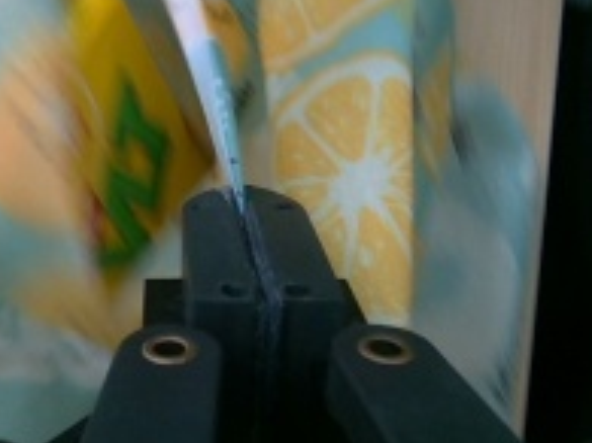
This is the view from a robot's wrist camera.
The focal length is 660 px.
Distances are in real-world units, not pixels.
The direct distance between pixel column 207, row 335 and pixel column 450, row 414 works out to 3 centimeters.
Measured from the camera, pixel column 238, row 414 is 9 centimeters away.
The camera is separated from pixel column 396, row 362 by 7 centimeters.
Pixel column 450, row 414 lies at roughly 7 centimeters from the camera.
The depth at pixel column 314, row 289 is 8 centimeters.
